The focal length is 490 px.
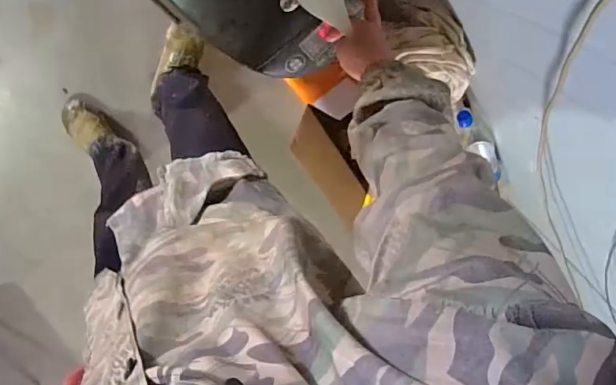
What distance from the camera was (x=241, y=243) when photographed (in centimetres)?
47.6

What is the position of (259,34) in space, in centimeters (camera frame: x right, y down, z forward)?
(-5.7, -19.7, 58.9)

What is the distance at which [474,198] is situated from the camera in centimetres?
31.7

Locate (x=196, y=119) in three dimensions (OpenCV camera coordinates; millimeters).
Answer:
(-195, -127, 832)

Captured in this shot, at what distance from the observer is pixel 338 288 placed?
19.53 inches

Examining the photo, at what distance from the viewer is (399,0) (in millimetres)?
794

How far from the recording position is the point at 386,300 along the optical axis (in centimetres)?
29.5

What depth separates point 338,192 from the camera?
92.0 cm

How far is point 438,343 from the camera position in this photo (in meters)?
0.243

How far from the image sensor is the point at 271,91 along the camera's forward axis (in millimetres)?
1200

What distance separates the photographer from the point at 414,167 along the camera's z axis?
0.400 m

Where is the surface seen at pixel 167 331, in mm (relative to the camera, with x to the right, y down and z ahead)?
(-107, 112, 366)
